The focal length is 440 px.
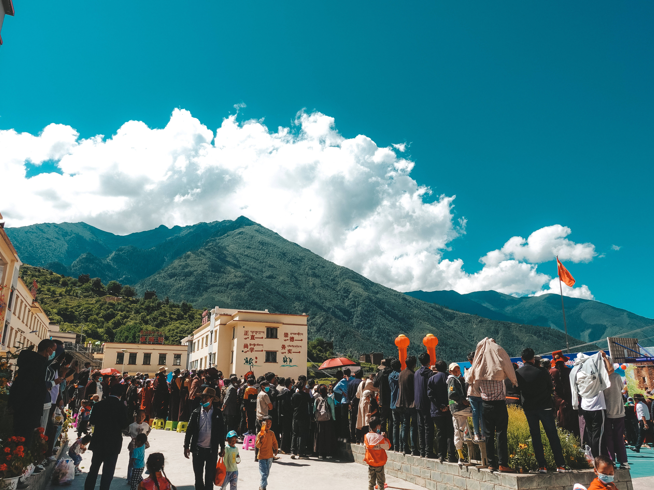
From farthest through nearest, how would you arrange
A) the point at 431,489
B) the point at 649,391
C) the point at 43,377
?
the point at 649,391 → the point at 431,489 → the point at 43,377

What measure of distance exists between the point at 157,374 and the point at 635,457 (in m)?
14.9

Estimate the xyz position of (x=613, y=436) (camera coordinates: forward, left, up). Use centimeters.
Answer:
(751, -487, -326)

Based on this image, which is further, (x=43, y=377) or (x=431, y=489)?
(x=431, y=489)

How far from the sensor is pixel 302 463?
1060 centimetres

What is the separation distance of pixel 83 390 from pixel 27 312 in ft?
101

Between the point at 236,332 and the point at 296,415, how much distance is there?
34.6 m

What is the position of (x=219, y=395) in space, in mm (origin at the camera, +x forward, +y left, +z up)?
(10748, 2585, -3627)

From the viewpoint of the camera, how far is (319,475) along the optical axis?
30.1 ft

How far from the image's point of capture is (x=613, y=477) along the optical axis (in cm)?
516

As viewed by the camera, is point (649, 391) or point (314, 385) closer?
point (314, 385)

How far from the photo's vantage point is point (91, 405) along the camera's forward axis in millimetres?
11180

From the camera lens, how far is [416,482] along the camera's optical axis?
8.59 metres

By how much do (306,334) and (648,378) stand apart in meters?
32.8

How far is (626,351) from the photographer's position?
2157cm

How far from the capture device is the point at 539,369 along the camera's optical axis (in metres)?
7.15

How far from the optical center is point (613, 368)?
753cm

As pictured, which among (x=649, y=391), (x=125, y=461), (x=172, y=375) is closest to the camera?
(x=125, y=461)

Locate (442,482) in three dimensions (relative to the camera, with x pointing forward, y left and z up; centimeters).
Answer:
(791, -206, -424)

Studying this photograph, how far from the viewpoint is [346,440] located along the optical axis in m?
11.7

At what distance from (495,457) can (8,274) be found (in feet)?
71.3

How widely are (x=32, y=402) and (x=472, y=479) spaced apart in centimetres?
684
